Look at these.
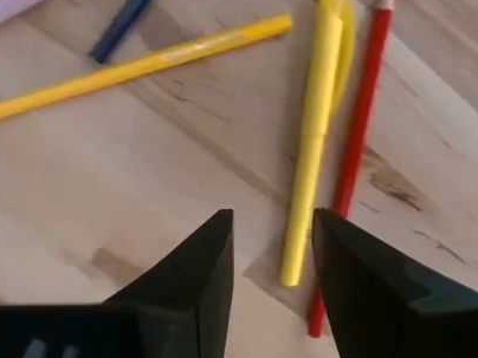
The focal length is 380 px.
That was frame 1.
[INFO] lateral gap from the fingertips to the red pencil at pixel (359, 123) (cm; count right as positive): 4.3
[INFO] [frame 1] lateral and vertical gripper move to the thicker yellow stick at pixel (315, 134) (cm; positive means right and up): 2.2, 0.7
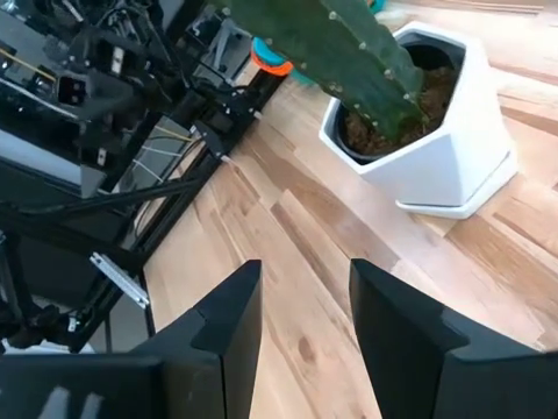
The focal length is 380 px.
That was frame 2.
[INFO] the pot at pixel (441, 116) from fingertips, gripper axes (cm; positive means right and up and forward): 12.0, 2.0, 20.5
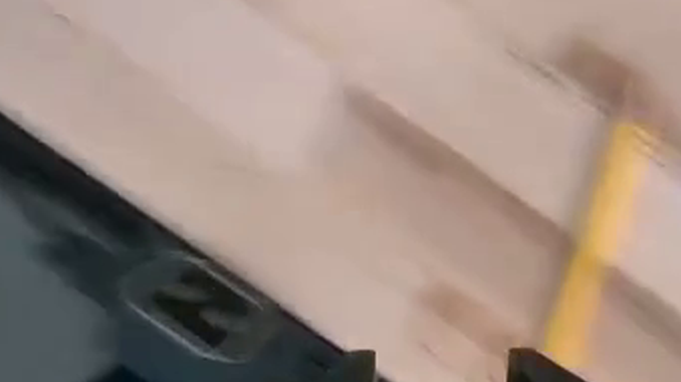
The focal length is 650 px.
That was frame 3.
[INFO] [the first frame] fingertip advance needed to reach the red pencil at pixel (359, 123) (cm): 7.4
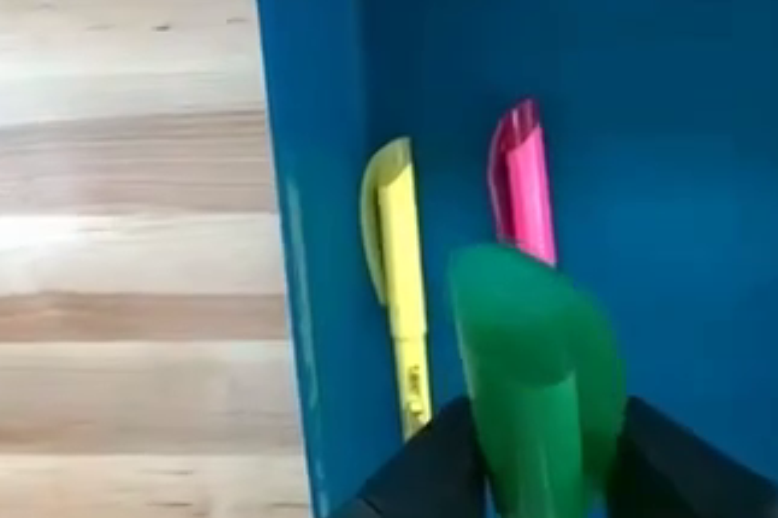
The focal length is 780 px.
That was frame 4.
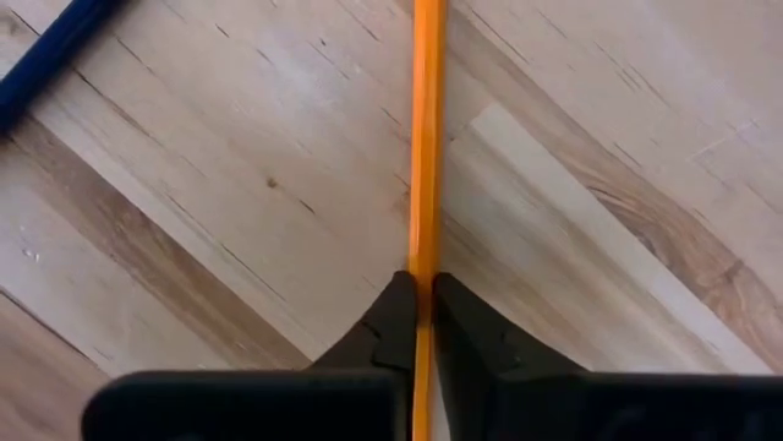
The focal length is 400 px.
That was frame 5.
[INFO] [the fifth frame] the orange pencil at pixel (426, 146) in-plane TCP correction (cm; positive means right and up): -0.2, 3.9
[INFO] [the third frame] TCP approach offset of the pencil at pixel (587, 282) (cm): 13.3
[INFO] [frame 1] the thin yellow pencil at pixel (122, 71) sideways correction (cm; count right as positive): -6.2
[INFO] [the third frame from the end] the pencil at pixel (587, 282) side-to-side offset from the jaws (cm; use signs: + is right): 6.5
